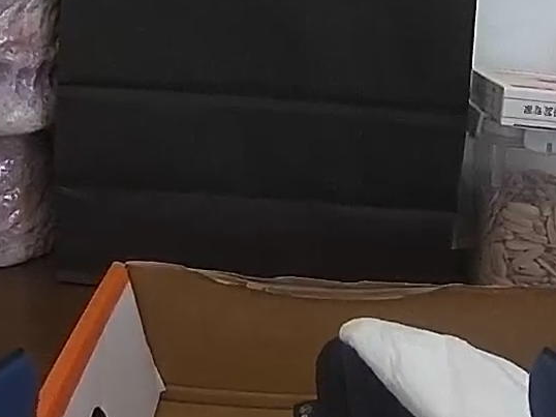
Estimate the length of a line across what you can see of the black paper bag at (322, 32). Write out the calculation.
Physical size ≈ 25.3 cm
Endpoints: (59, 20), (473, 40)
Size in the image = √((473 - 59)² + (40 - 20)²) = 414 px
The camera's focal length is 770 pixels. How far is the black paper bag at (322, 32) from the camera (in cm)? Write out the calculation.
Depth = focal length × physical size / size in the image = 770 × 25.3 / 414 = 47.1 cm
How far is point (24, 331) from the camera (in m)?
0.42
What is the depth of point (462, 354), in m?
0.24
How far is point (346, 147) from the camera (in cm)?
47.2
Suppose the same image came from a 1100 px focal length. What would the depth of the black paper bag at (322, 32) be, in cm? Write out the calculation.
Depth = focal length × physical size / size in the image = 1100 × 25.3 / 414 = 67.2 cm
